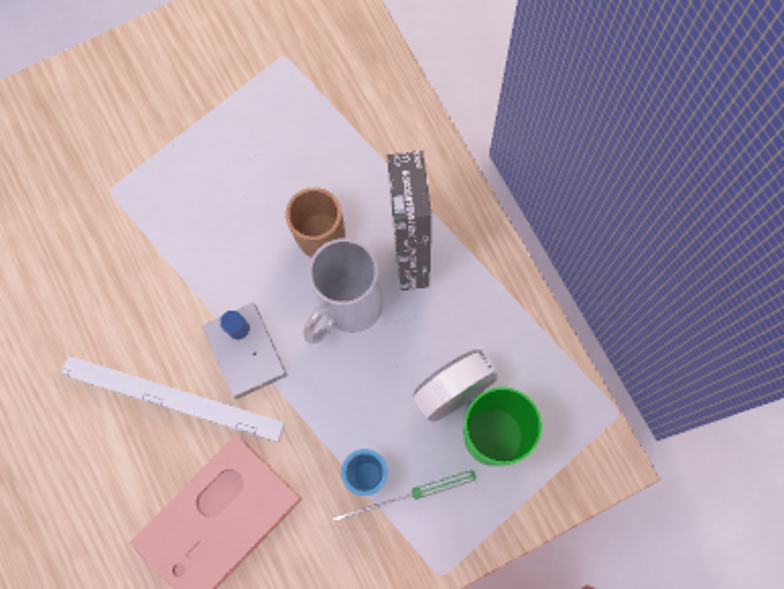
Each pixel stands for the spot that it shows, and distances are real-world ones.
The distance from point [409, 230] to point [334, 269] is 16cm.
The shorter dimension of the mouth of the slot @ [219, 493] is 3cm.
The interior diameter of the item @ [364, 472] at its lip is 4cm.
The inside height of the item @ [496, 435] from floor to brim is 10cm.
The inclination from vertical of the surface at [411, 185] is 90 degrees.
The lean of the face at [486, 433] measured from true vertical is 90 degrees.
